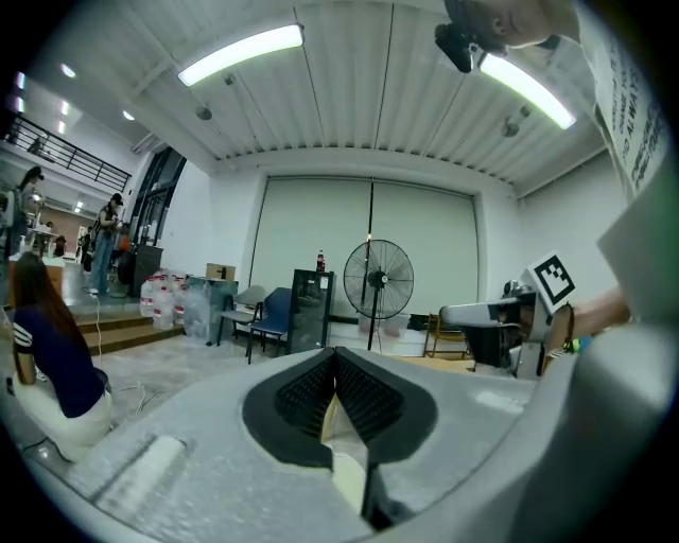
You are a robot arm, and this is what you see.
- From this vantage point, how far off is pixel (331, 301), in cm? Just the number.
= 152.3
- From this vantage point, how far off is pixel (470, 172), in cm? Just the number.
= 185.4
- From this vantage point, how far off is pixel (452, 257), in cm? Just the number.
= 206.9
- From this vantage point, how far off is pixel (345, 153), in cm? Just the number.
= 205.4
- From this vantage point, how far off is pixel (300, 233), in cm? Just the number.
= 229.6
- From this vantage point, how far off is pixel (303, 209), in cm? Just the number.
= 233.1
